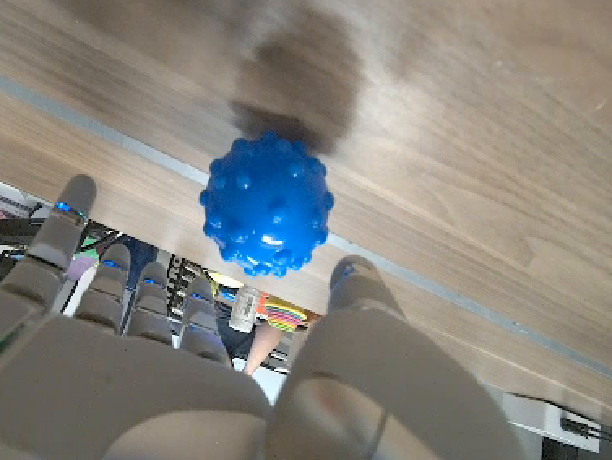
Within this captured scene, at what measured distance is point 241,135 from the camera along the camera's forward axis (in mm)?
179

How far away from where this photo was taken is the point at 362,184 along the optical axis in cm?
19.6

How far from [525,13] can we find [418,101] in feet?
0.12

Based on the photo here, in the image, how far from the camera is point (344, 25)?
0.12 metres

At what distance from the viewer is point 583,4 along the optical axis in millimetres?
106

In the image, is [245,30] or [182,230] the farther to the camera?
[182,230]

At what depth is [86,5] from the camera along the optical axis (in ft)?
0.41

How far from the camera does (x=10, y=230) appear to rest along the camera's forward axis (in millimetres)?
462

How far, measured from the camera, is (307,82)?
140 millimetres

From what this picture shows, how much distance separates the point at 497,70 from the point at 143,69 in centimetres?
12.9

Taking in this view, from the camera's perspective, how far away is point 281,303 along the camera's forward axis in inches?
25.68

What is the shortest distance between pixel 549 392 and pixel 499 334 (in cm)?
30.0

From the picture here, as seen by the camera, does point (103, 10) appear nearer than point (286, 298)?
Yes

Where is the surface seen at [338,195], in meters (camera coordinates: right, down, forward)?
(0.016, -0.017, 0.212)

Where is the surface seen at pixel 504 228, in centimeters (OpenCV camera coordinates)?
(9.4, 0.0, 20.6)

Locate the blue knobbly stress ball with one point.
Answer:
(268, 202)

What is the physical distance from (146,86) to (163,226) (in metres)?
0.22

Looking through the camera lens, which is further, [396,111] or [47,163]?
[47,163]
